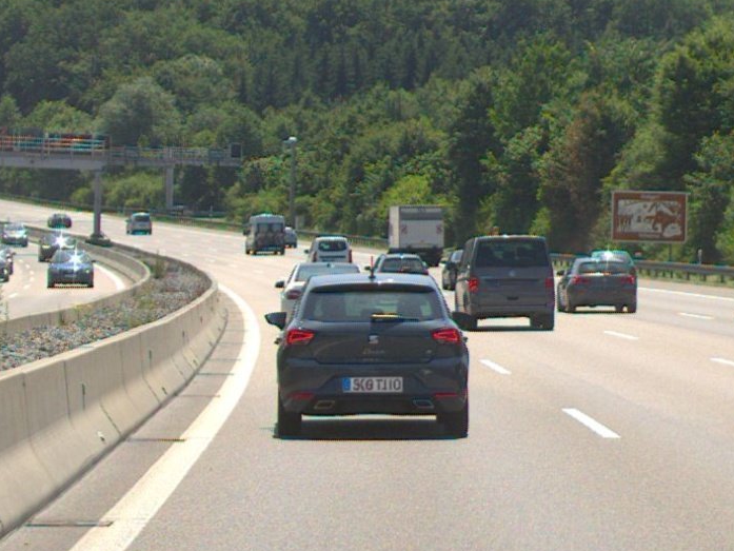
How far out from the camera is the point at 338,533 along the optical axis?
67.0 ft

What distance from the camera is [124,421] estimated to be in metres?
28.9

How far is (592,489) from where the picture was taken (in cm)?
2428

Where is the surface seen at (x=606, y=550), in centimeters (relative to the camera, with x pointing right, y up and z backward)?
(127, -145, -1911)

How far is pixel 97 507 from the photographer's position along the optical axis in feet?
74.2

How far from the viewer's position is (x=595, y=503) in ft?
75.6

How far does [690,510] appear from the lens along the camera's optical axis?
73.1 ft

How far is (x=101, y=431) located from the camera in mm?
26624

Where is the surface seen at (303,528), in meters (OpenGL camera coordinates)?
(-0.37, -1.46, -20.97)

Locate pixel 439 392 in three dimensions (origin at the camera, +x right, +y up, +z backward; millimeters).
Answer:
(596, -957, -29567)

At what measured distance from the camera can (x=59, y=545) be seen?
1981 cm

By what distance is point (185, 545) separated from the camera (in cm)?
1982
